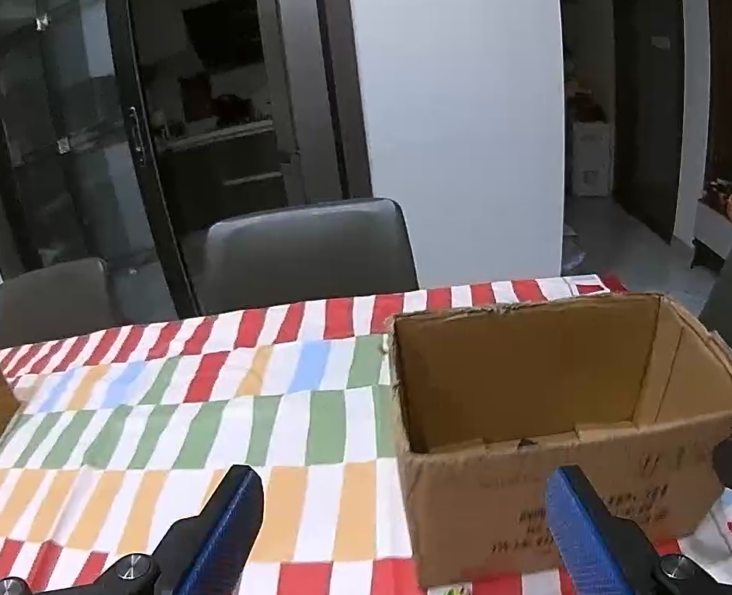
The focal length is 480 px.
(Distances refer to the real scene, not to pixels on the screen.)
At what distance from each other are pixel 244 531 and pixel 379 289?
27.92 inches

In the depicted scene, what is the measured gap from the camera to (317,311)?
69.4 cm

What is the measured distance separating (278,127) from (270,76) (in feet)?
0.606

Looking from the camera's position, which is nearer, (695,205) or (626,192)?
(695,205)

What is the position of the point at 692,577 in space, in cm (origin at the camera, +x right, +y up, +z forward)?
(6.0, -5.1, 6.2)

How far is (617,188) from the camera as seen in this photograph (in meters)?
3.163

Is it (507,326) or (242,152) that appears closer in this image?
(507,326)

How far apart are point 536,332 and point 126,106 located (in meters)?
1.538

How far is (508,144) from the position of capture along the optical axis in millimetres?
1319

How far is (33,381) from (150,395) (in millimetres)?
282

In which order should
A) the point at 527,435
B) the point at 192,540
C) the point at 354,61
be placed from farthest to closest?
the point at 354,61
the point at 527,435
the point at 192,540

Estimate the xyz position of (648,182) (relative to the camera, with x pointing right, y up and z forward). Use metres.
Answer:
(1.825, 0.802, 2.684)

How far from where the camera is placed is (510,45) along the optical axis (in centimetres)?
117.8

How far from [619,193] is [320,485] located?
3475 millimetres

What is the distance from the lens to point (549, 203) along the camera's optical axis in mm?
1395

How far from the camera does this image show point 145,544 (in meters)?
0.357

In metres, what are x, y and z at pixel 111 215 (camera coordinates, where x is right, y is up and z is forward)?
(-0.948, 0.323, 1.586)

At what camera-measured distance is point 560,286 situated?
2.186ft

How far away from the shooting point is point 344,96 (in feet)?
4.180

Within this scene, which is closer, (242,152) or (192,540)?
(192,540)

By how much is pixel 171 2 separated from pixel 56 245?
2.312 m

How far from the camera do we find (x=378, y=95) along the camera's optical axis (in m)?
1.269

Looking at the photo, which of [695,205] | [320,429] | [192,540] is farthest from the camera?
[695,205]
